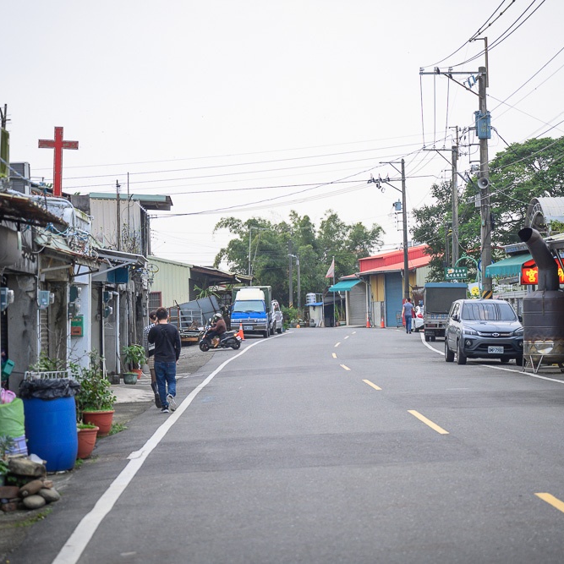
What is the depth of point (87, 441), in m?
10.38
